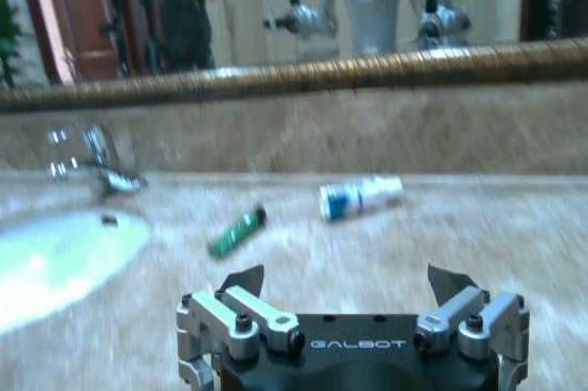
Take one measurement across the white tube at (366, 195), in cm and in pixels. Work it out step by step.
Actual size ~ 14.4 cm
Opposite edges: (319, 204), (403, 189)
Apparent size = sqrt((403 - 319)**2 + (204 - 189)**2) = 85 px
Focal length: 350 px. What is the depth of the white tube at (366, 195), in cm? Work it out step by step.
Depth = focal length * actual size / apparent size = 350 * 14.4 / 85 = 59.3 cm
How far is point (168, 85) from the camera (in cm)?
74.8
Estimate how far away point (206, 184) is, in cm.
75.5
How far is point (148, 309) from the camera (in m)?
0.439
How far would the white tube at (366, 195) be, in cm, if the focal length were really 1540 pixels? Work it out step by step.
Depth = focal length * actual size / apparent size = 1540 * 14.4 / 85 = 260.9 cm
